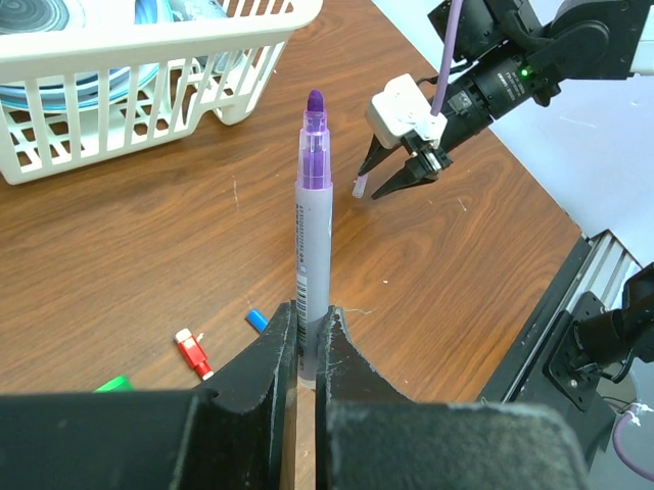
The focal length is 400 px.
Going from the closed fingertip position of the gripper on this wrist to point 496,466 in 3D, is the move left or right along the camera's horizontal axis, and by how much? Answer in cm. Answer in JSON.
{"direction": "right", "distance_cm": 2.1}

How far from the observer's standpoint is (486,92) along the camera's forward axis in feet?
1.198

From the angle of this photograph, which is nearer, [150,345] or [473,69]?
[150,345]

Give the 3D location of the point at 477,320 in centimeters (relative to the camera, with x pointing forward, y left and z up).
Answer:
(49.3, -17.9, -8.9)

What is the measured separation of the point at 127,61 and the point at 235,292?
0.204 meters

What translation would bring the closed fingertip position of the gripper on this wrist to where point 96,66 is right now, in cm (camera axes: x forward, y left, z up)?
(11.1, 14.8, 14.4)

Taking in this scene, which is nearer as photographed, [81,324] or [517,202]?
[81,324]

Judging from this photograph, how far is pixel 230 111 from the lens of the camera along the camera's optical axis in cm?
43.2

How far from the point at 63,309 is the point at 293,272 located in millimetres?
200

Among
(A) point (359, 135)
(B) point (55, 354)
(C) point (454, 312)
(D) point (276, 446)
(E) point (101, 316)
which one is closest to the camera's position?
(D) point (276, 446)

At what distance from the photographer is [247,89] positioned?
0.410m

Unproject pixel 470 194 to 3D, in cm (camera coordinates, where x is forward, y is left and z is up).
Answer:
(60.9, -21.0, 8.3)

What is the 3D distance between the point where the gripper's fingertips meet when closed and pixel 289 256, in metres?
0.272

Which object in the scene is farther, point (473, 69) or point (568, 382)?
point (568, 382)

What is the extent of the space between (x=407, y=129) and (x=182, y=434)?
0.313 m

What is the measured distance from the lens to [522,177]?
27.72 inches

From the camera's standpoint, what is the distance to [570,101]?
0.686m

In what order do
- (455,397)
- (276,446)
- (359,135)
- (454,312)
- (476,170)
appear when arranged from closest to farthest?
(276,446)
(455,397)
(454,312)
(359,135)
(476,170)

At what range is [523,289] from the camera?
55.8 centimetres

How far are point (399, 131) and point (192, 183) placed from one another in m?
0.218

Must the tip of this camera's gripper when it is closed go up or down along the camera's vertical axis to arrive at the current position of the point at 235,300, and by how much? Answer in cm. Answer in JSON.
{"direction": "down", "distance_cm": 2.4}

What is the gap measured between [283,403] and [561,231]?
707mm

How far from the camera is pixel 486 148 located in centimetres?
69.7

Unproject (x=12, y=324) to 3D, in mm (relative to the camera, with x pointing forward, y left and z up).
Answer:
(288, 234, -55)

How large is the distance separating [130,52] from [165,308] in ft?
0.649

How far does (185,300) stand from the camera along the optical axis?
0.350 m

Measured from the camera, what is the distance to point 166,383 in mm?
313
